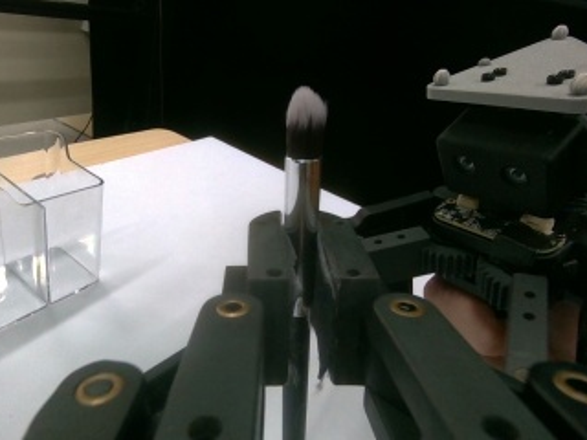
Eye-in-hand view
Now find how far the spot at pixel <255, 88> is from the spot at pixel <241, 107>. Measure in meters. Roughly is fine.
roughly 0.08 m
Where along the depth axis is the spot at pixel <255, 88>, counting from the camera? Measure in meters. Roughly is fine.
The camera is 1.16 m from the spot at pixel <255, 88>.
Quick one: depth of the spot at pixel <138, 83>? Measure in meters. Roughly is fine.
1.32 m or so.
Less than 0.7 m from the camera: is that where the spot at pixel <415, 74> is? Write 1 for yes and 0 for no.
0
